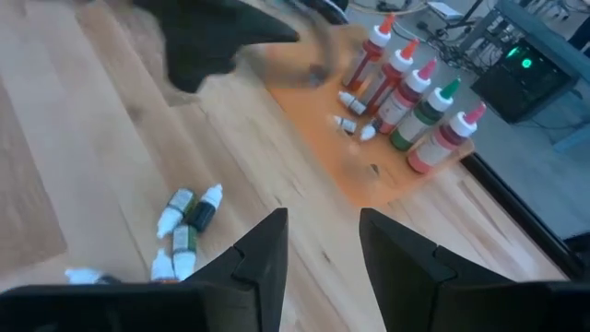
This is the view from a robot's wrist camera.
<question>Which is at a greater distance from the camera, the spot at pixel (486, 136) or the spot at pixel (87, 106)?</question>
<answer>spot at pixel (486, 136)</answer>
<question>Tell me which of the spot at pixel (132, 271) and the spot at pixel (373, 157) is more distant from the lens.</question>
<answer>spot at pixel (373, 157)</answer>
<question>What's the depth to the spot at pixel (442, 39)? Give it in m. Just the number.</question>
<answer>2.754</answer>
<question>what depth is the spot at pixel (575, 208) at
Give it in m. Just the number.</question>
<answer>2.039</answer>
